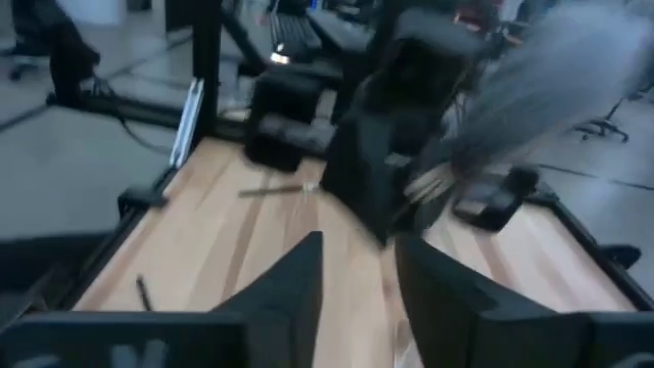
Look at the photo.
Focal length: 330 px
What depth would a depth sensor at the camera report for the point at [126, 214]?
~427 millimeters
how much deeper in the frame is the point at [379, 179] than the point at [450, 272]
~86 millimeters
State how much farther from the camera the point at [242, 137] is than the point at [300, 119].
~421 millimeters
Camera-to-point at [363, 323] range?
~372 millimeters
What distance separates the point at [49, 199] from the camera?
~1510 millimeters
